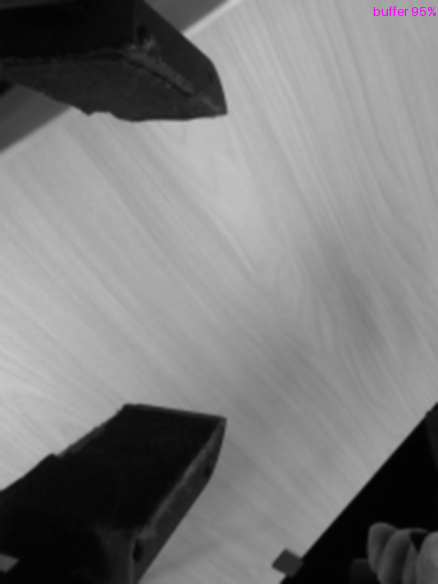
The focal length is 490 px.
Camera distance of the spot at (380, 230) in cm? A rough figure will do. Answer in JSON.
{"value_cm": 40}
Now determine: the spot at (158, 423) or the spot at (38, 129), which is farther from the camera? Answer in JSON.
{"value": "spot at (38, 129)"}
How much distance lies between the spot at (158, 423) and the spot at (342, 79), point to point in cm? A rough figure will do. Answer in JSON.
{"value_cm": 29}
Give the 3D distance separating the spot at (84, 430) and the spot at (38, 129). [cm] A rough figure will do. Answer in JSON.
{"value_cm": 23}
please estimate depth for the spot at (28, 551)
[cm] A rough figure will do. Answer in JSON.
{"value_cm": 8}
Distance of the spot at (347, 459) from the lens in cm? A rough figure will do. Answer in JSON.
{"value_cm": 52}
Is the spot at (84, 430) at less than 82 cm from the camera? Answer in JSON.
{"value": true}
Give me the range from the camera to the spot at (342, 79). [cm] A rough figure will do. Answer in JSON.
{"value_cm": 31}
